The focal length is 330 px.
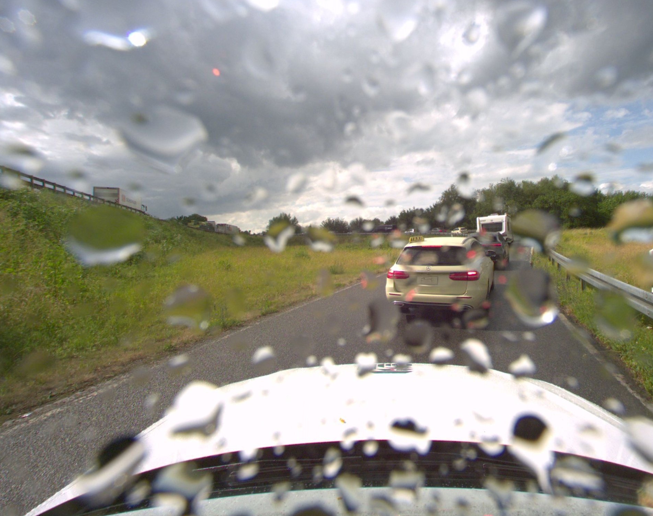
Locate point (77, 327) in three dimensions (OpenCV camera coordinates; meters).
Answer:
(-4.40, 1.20, 7.00)

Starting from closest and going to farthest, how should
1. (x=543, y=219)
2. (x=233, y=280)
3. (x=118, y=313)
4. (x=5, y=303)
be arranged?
1. (x=5, y=303)
2. (x=118, y=313)
3. (x=233, y=280)
4. (x=543, y=219)

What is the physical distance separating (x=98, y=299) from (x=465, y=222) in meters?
69.5

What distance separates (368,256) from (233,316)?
1501 cm

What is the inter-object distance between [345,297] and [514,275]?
6.26m

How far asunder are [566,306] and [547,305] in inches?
17.2

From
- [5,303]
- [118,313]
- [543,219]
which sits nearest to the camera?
[5,303]

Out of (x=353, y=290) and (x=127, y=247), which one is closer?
(x=353, y=290)

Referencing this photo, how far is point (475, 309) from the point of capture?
5148 millimetres

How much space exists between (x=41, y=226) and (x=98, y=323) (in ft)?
29.3

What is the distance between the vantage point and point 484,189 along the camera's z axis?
239 ft

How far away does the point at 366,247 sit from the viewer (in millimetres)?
31392

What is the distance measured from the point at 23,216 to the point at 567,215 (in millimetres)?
66189

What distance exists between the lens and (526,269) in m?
11.8

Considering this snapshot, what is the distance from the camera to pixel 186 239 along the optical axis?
42.9 meters

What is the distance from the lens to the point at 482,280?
5475 millimetres

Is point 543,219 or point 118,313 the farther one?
point 543,219

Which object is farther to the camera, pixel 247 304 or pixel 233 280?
pixel 233 280

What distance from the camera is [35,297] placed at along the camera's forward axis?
6.76m

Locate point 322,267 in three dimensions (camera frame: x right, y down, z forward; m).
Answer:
(-0.02, 0.44, 16.19)

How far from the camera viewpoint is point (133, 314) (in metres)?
7.91

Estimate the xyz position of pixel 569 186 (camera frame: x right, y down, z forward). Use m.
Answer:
(48.77, -14.09, 59.18)

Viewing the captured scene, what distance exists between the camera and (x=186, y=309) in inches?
345
